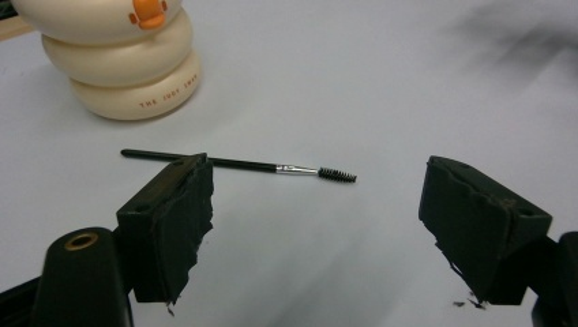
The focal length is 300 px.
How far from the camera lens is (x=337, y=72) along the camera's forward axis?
28.6 cm

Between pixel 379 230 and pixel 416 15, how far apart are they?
0.31 metres

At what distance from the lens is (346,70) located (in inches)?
11.43

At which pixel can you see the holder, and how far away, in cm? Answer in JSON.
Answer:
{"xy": [116, 61], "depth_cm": 18.9}

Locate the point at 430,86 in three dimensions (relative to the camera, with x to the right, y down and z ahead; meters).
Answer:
(0.136, -0.073, 0.280)

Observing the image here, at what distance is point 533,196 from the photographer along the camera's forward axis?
20.8 centimetres

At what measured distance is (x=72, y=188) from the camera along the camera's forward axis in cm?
19.5

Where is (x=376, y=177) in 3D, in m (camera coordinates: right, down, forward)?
(0.064, 0.011, 0.211)

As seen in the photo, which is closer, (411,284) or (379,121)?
(411,284)

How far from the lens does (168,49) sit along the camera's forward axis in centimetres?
20.4

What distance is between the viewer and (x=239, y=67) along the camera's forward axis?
284 millimetres

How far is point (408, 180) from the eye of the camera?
21.2 centimetres

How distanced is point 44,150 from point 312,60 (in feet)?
0.78

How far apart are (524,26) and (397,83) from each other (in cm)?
22.9

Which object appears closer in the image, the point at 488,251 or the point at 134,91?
the point at 488,251

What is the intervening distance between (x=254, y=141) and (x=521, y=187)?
0.654 feet

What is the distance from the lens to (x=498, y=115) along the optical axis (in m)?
0.26

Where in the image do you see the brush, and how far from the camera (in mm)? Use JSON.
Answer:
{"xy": [239, 164], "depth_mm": 210}
